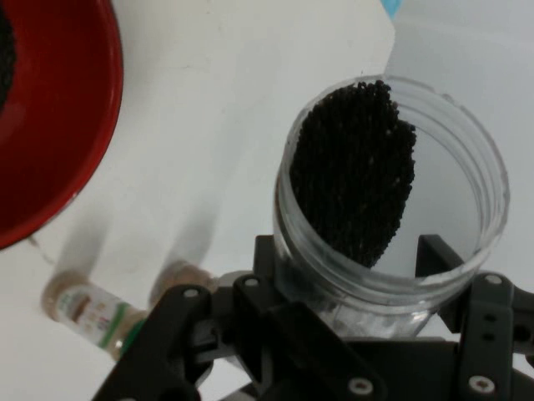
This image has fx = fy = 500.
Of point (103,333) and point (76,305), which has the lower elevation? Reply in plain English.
Point (76,305) is lower.
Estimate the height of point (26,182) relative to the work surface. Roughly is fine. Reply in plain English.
It's 4 centimetres up.
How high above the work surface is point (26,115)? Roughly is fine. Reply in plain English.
Its height is 2 centimetres.
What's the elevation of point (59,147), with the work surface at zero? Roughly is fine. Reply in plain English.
Its height is 4 centimetres.
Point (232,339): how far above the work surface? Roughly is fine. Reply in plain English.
Its height is 21 centimetres.
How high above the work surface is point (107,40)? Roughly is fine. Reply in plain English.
Its height is 6 centimetres.
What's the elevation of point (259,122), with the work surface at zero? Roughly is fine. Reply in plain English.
It's 0 centimetres up.
